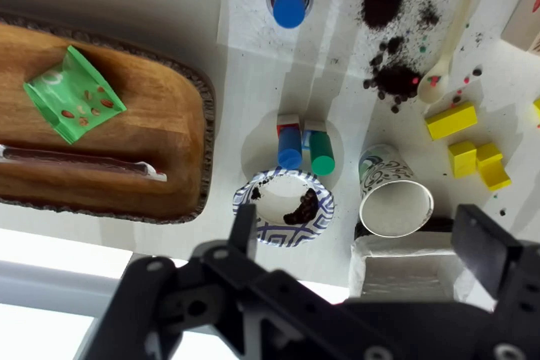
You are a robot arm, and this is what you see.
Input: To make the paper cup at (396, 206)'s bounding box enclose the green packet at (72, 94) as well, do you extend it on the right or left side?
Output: left
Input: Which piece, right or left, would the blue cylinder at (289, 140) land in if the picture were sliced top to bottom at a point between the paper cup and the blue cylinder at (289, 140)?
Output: left
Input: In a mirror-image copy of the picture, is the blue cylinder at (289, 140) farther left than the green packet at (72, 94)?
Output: yes
